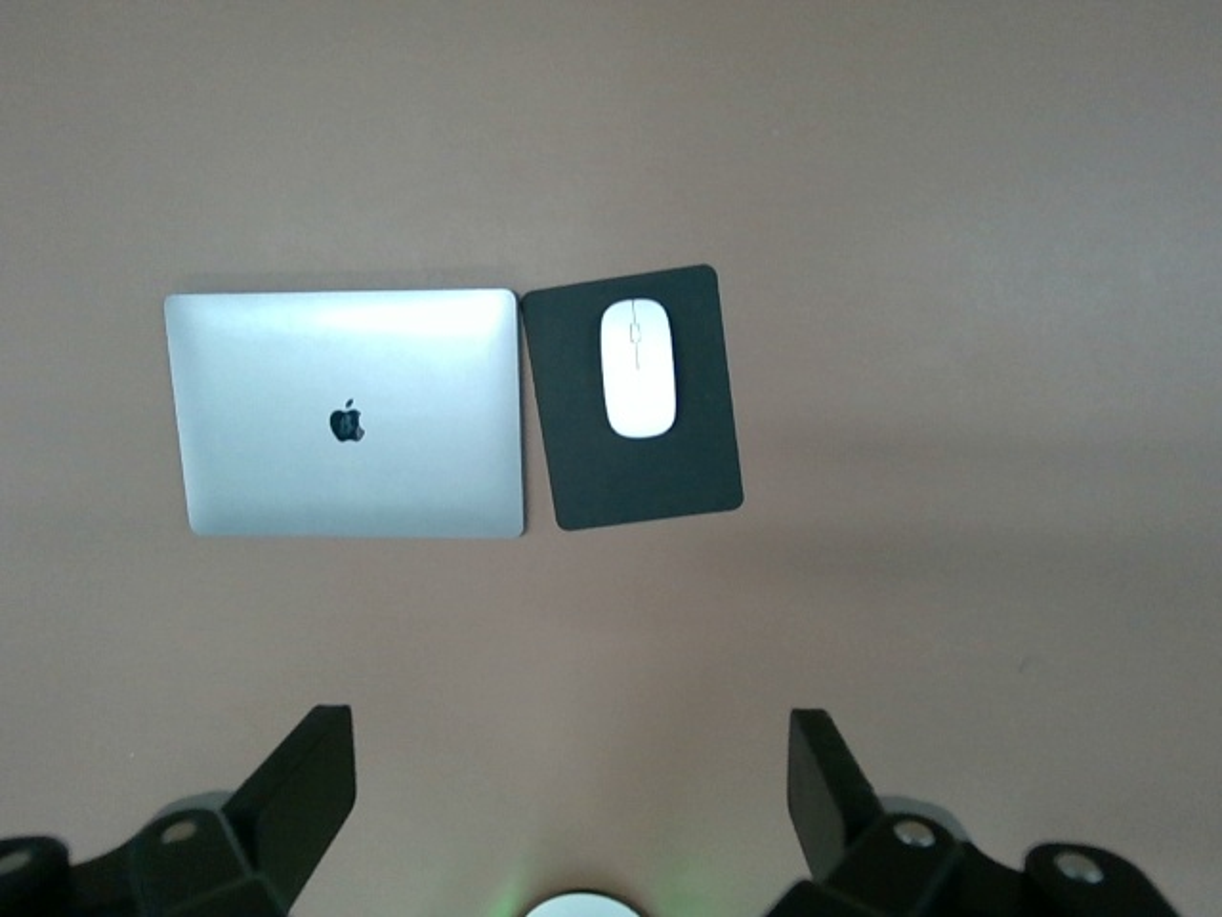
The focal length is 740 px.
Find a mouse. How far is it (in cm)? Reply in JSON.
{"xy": [638, 367], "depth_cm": 60.6}
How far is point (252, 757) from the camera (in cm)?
70.3
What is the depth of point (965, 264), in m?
0.60
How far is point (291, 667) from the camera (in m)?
0.68
